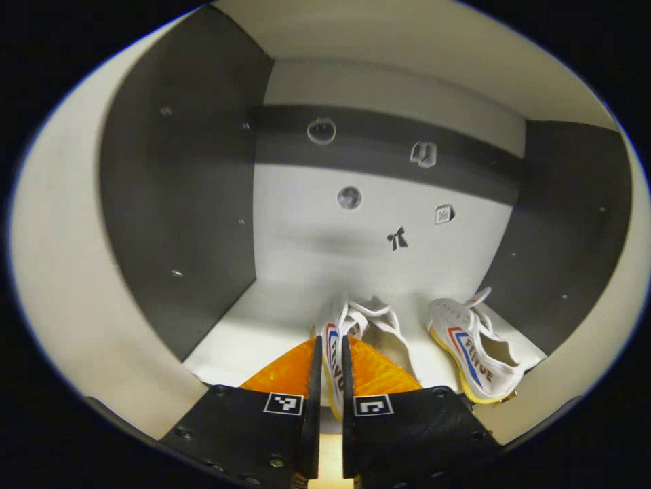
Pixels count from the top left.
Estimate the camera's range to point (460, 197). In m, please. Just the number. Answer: 0.306
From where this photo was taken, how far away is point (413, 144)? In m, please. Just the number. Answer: 0.276
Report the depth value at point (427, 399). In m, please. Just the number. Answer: 0.057
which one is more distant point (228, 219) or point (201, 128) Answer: point (228, 219)
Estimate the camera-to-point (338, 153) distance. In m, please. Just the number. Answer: 0.296
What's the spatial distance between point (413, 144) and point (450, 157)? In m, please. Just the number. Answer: 0.067
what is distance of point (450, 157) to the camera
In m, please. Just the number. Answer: 0.277
